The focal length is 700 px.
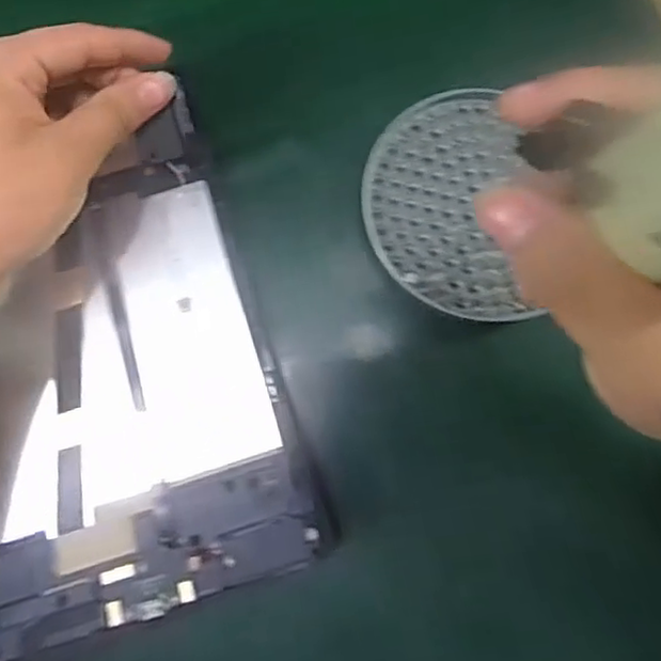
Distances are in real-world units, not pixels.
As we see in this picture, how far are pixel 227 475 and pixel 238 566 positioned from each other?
0.04m

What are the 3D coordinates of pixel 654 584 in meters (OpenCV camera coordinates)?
(0.135, 0.100, 0.351)

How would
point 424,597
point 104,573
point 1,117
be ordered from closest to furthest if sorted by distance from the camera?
point 1,117 → point 104,573 → point 424,597

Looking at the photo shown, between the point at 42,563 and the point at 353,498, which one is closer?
the point at 42,563

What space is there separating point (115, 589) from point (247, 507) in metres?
0.06

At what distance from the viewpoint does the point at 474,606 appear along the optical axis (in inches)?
13.85

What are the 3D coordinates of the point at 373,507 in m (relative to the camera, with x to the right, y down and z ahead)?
(0.016, 0.076, 0.360)

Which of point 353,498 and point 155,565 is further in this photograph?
point 353,498

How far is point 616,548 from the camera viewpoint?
1.147 ft

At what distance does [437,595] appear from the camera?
13.98 inches

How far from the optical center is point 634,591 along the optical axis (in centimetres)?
35.0

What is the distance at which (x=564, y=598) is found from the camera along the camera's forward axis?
1.143 ft

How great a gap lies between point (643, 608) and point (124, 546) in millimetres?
224

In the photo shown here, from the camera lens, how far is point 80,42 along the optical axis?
26.1 centimetres

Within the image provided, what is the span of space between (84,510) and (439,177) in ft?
0.74

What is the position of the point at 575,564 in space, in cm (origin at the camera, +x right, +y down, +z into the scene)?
(10.3, 9.3, 34.9)

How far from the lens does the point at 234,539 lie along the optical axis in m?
0.32

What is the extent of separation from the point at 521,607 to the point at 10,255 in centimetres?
26.4

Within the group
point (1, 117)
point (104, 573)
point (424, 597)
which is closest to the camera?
point (1, 117)

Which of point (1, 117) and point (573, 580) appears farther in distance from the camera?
point (573, 580)

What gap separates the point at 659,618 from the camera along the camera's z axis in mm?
351

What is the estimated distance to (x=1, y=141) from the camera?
0.797 ft

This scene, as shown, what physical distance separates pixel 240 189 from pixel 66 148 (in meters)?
0.11
